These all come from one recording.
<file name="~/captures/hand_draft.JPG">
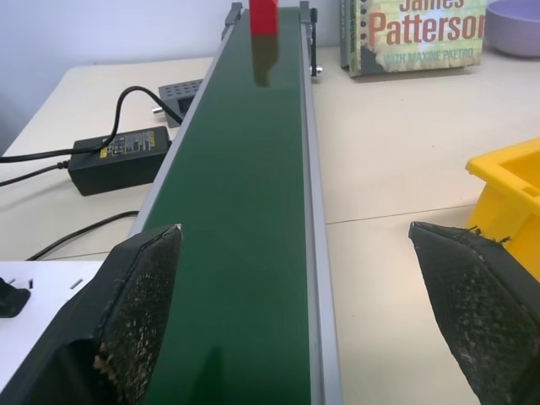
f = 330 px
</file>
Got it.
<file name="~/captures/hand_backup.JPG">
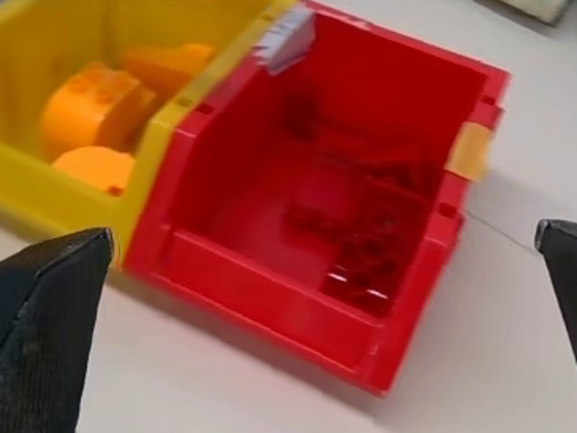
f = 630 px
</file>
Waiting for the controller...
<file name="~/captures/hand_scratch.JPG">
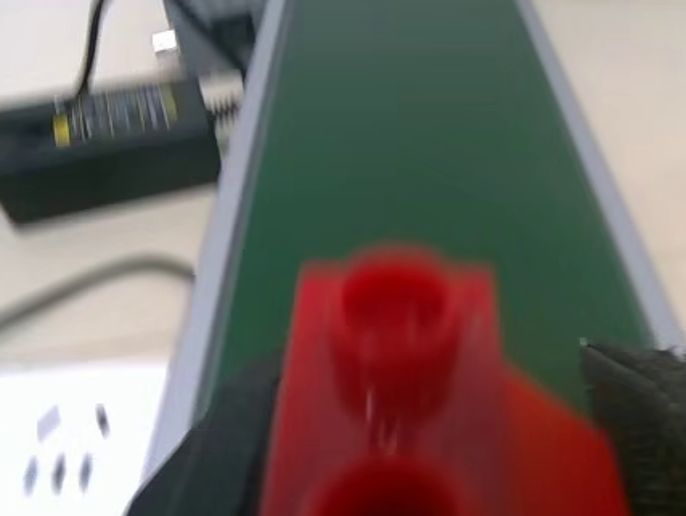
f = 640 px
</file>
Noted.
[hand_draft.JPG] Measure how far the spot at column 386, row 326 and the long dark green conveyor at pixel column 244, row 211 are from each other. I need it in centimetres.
10.8 centimeters

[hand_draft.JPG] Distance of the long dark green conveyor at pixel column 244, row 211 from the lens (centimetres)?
17.6 centimeters

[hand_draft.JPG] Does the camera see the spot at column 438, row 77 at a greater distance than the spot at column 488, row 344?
yep

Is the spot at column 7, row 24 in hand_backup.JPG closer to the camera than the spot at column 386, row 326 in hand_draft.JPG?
nope

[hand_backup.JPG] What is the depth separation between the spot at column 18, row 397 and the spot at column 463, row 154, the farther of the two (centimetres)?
20.3 centimeters

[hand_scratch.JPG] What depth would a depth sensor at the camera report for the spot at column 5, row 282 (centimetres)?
25.1 centimeters

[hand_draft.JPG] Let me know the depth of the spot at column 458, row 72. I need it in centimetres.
45.9 centimeters

